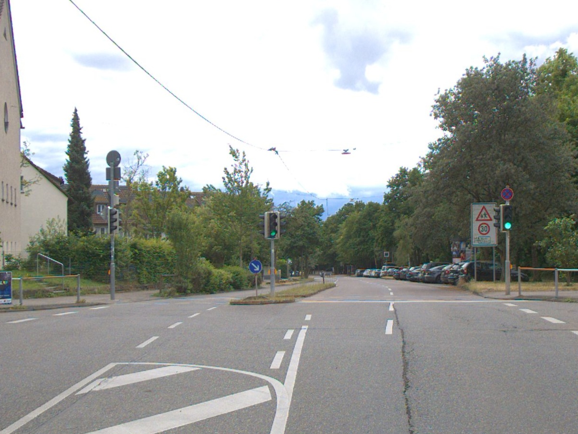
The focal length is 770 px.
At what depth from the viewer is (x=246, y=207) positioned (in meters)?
47.8

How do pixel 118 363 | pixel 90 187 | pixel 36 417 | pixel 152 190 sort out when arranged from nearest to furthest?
pixel 36 417, pixel 118 363, pixel 152 190, pixel 90 187

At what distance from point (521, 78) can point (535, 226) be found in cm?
669

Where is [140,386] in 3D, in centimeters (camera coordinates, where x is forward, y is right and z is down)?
(845, -163, 177)

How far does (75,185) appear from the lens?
256 feet

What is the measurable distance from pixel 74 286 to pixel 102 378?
22.5 meters

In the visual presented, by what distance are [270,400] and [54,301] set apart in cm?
2035

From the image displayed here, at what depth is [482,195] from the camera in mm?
41029

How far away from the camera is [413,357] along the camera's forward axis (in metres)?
10.3

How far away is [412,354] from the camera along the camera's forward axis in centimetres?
1044

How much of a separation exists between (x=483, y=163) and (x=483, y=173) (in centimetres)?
57

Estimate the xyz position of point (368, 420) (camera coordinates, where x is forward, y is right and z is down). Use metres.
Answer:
(6.64, 0.69, 1.69)

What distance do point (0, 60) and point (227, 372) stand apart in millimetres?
32853

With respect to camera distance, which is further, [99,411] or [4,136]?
[4,136]

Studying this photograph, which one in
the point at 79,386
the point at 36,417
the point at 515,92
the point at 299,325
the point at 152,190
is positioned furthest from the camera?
the point at 152,190

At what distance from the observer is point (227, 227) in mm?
58850

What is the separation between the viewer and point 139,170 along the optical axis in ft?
222

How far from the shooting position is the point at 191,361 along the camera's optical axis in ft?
33.5

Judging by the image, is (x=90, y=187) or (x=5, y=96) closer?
(x=5, y=96)

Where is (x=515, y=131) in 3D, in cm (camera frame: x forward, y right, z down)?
(3487, 1028, -370)

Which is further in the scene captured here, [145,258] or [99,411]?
[145,258]

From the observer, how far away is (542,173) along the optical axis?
35.1 m

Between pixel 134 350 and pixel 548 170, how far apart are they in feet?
89.3
